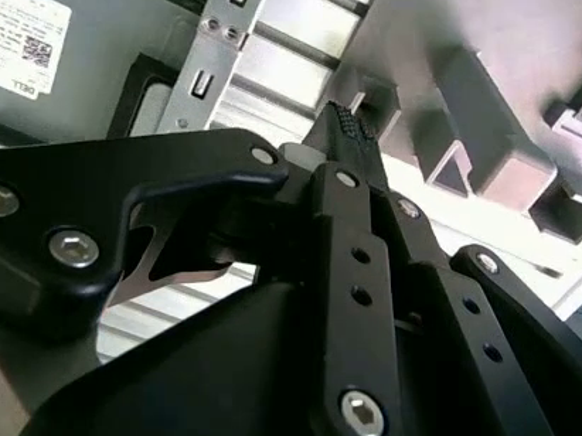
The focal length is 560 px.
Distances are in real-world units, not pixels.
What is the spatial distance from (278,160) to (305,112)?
0.281m

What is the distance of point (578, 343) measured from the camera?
105 millimetres

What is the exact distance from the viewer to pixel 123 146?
98mm

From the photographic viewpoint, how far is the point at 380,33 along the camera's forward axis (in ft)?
1.143

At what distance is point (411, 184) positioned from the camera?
0.421 meters

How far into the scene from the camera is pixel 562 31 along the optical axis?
0.341m

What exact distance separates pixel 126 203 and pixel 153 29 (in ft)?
0.442

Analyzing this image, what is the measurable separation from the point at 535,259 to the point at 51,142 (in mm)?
382

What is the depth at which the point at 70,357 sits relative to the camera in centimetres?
7.4

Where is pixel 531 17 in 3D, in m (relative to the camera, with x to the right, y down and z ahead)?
(0.150, -0.125, 0.337)

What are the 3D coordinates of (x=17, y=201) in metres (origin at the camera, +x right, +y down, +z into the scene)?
(-0.037, -0.002, 0.077)

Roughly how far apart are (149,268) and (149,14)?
127 millimetres

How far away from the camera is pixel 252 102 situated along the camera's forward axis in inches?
15.26

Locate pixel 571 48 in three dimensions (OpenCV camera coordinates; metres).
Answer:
(0.180, -0.108, 0.347)

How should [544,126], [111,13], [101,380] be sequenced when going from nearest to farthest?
1. [101,380]
2. [111,13]
3. [544,126]

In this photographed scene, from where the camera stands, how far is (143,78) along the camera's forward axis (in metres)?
0.201

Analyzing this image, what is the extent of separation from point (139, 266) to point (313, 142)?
73mm

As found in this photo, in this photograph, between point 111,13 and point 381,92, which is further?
point 381,92

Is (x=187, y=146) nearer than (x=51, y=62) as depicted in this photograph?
Yes

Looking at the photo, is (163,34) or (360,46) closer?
(163,34)

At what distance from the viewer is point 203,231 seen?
0.360 feet

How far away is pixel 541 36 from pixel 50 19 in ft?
0.946

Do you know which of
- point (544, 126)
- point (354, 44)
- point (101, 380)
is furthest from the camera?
point (544, 126)
